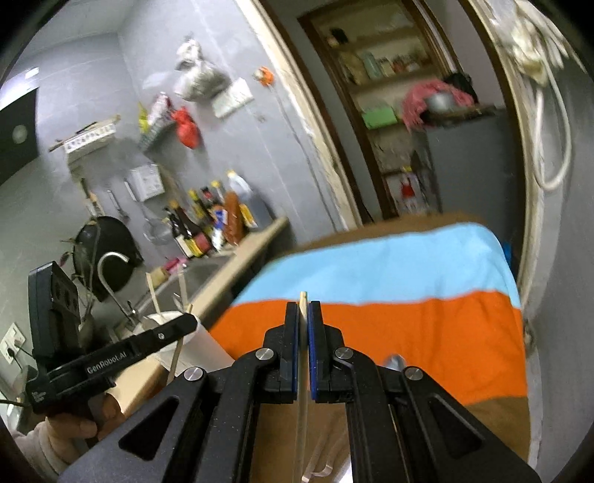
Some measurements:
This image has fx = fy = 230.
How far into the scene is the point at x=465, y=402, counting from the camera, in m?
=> Approx. 0.145 m
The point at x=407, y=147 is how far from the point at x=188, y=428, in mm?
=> Approx. 2028 mm
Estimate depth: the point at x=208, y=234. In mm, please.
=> Approx. 932 mm
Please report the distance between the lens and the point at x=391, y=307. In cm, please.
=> Approx. 30.1 cm
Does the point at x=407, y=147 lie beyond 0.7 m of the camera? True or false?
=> True
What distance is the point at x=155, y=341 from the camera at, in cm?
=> Approx. 14.4 cm
